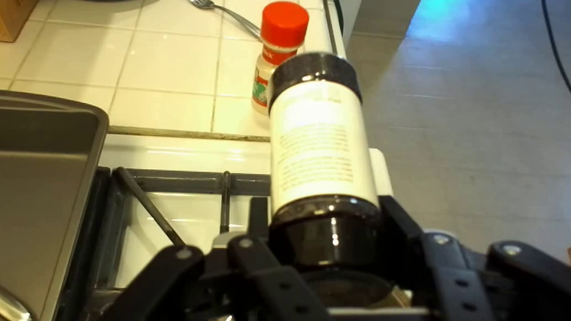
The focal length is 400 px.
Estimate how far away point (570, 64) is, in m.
2.16
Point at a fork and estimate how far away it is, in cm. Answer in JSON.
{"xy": [199, 0], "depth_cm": 57.6}
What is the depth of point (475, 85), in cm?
198.5
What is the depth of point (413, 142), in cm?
173.3
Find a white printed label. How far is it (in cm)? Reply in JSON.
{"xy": [321, 166], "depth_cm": 15.0}
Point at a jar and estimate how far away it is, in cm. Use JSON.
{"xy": [284, 15], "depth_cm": 37.4}
